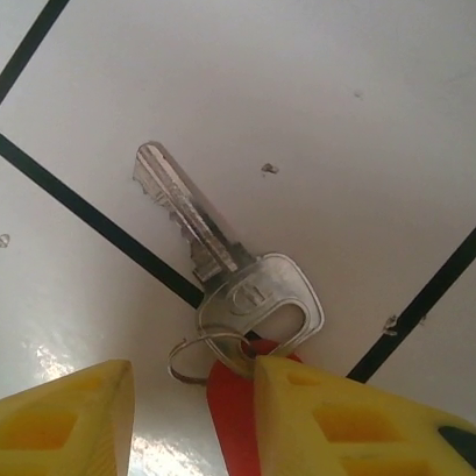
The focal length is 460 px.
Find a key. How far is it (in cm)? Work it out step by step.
Location: (248, 286)
Opposite edges: (135, 165), (291, 352)
Size in pixels = sqrt((291 - 135)^2 + (352 - 165)^2) = 244 px
Actual size ≈ 5.2 cm
Distance from the camera = focal length * actual size / size in pixels = 460 * 5.2 / 244 = 9.8 cm
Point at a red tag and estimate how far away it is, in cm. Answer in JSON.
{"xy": [231, 393], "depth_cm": 9.8}
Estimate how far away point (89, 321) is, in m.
0.103
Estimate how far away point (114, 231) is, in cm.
10.1
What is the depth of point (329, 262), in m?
0.096
